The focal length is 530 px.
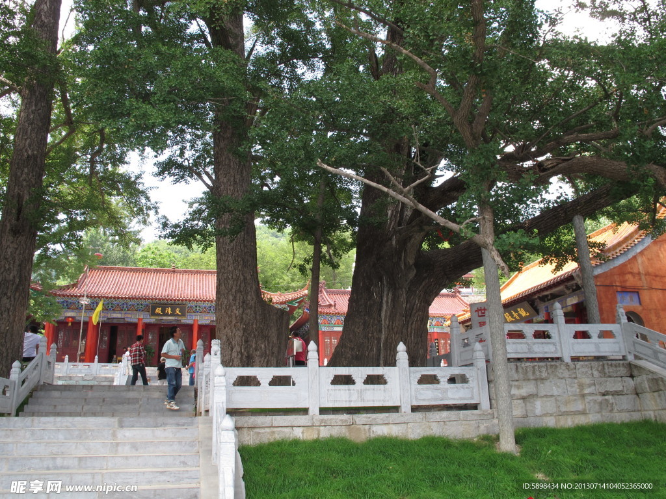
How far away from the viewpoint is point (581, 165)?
713 cm

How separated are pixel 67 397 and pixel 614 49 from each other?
368 inches

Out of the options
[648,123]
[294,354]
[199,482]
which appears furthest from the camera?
[294,354]

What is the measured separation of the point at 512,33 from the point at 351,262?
33184 mm

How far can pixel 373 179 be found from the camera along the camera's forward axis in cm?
956

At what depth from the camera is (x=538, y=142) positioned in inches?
303

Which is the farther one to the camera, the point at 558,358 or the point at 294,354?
the point at 294,354

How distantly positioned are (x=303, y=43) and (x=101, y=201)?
6627 mm

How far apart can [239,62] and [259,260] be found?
23.7 meters

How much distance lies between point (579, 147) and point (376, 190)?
3458 millimetres

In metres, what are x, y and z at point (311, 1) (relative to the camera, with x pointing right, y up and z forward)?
(-0.38, 4.43, 9.43)

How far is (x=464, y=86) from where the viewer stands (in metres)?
7.32

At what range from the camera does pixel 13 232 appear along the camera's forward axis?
9.14 meters

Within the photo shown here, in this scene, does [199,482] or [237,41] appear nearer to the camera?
[199,482]

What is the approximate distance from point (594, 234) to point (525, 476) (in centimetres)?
1165

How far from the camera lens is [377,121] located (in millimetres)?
7629

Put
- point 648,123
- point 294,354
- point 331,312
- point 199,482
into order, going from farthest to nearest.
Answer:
point 331,312 > point 294,354 > point 648,123 > point 199,482

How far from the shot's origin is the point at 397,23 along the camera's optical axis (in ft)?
29.2

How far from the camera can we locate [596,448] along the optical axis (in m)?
6.46

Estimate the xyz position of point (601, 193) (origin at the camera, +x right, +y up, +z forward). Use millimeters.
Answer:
(4254, 882, 8367)

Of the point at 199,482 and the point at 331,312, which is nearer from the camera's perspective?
the point at 199,482

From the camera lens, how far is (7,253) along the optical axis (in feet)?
29.6

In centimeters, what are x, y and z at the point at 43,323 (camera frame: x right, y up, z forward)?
(-1429, -367, 2603)
